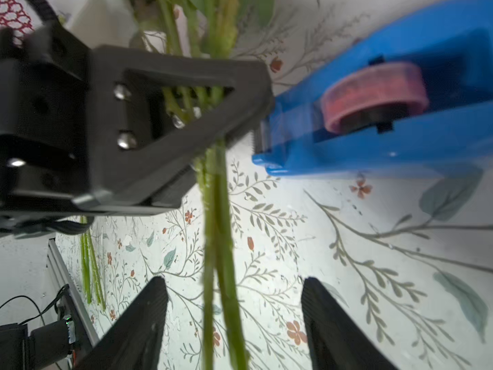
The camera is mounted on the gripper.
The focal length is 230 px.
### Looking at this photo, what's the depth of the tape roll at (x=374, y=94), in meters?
The depth is 0.084 m.

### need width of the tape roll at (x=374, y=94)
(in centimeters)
Just about 2.0 cm.

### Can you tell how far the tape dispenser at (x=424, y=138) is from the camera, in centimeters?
Estimated at 8.1 cm.

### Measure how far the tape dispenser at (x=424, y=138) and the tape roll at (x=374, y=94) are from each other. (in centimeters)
They're about 2.2 cm apart.

